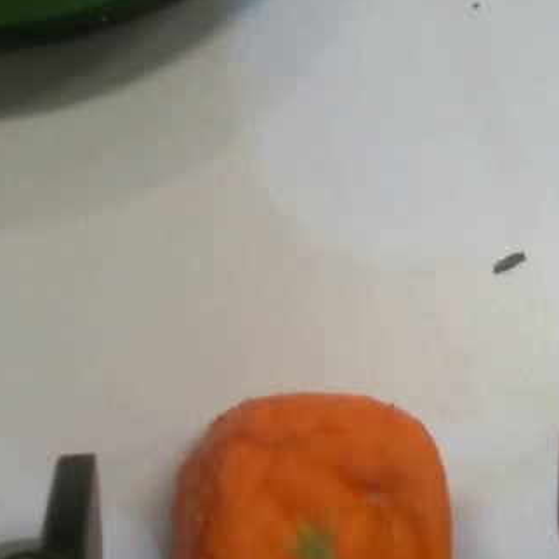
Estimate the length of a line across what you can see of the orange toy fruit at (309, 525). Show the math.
Real size ≈ 5.6 cm
Endpoints: (172, 525), (452, 525)
Apparent size = 452 − 172 = 280 px
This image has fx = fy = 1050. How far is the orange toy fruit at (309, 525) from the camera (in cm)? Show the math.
Distance from the camera = focal length × real size / apparent size = 1050 × 5.6 / 280 = 21.0 cm
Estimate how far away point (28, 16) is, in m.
0.236
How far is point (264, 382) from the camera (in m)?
0.242
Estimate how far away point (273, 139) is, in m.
0.257
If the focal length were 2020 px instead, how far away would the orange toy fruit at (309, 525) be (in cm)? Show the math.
Distance from the camera = focal length × real size / apparent size = 2020 × 5.6 / 280 = 40.4 cm
